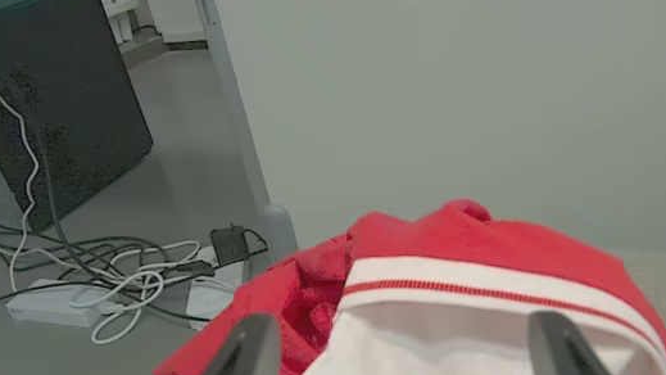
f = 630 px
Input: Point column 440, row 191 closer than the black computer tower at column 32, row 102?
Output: Yes.
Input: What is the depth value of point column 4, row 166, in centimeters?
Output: It's roughly 126.8 cm from the lens.
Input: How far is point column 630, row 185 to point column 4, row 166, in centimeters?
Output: That's roughly 112.2 cm.
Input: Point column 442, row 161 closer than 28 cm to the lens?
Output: No.
